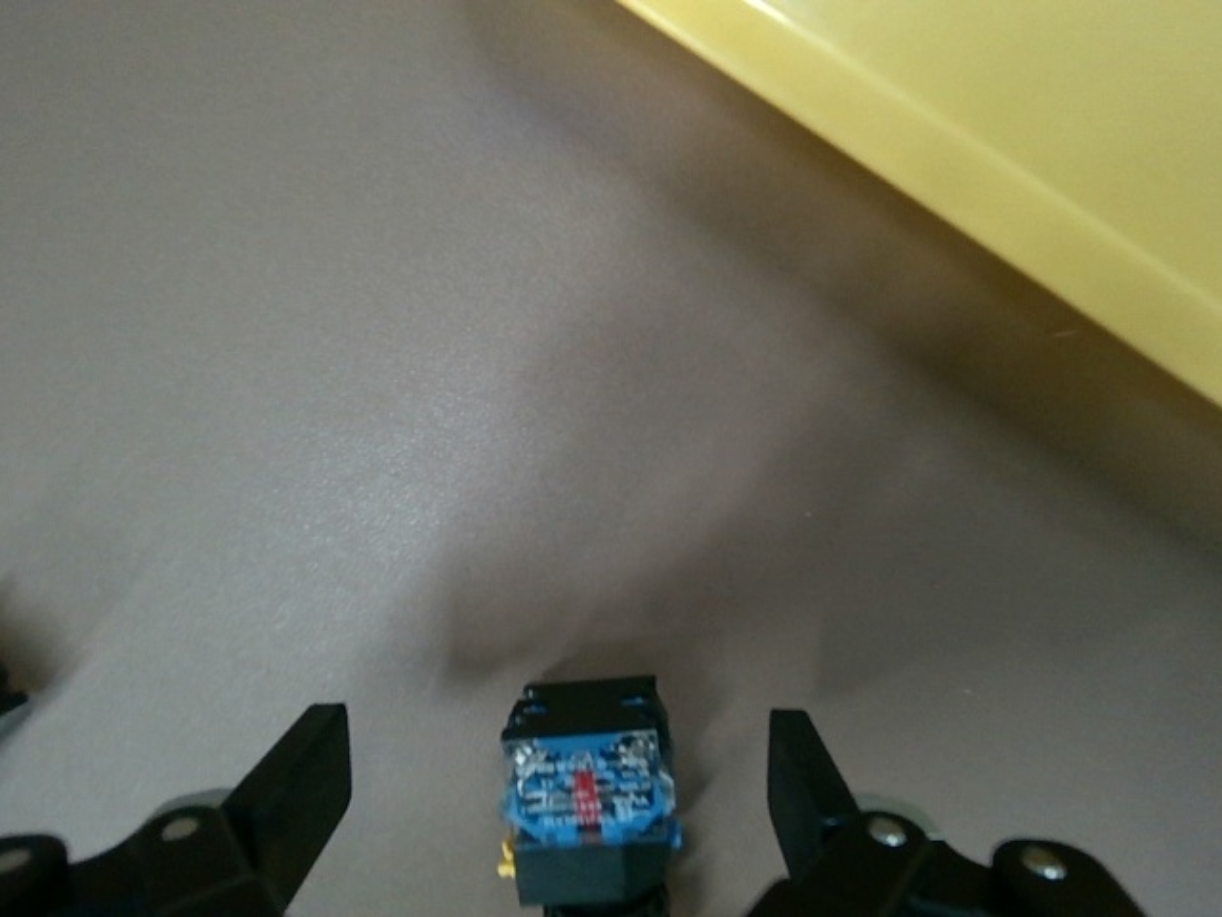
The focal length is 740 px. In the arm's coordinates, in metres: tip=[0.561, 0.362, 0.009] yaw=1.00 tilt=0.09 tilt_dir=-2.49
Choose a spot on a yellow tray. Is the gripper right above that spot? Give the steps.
Yellow tray: at (1054, 125)
Where the gripper would land: (567, 730)
Gap right in the image: about 0.106 m
Gap up in the image: about 0.130 m
Image right, in the arm's axes = (cos(yaw), sin(yaw)) = (cos(1.00), sin(1.00)) = (0.540, 0.841)
Image up, in the arm's axes = (-sin(yaw), cos(yaw)) = (-0.841, 0.540)
Move = gap right * image right + gap up * image up = 0.106 * (0.540, 0.841) + 0.130 * (-0.841, 0.540) = (-0.052, 0.159) m
New position = tip + move = (0.561, 0.362) + (-0.052, 0.159) = (0.509, 0.521) m
Distance to move = sqrt((-0.052)^2 + 0.159^2) = 0.167 m
Lined up (within 0.02 m)? 0.167 >= 0.02, so no
